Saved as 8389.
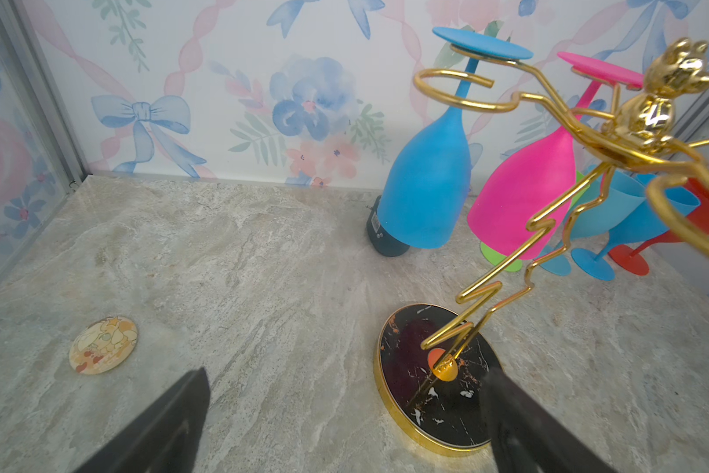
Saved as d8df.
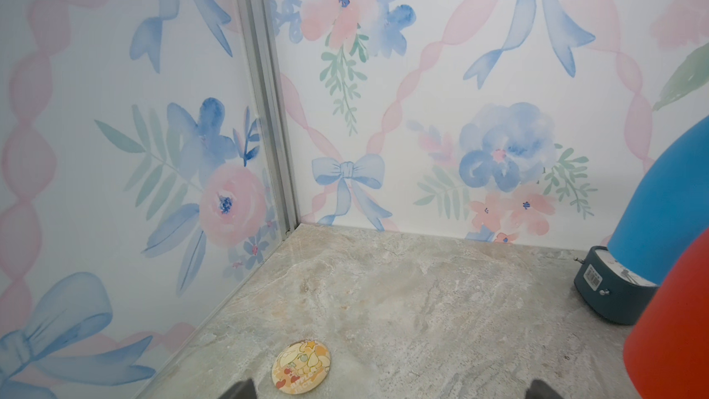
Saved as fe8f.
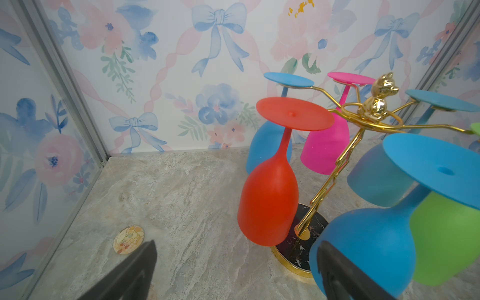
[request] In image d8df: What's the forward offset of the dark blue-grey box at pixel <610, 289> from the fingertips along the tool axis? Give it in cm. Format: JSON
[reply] {"value_cm": 20.6}
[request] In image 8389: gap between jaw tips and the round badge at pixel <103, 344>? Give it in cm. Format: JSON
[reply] {"value_cm": 33.6}
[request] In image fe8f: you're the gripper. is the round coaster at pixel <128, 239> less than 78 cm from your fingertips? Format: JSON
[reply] {"value": true}
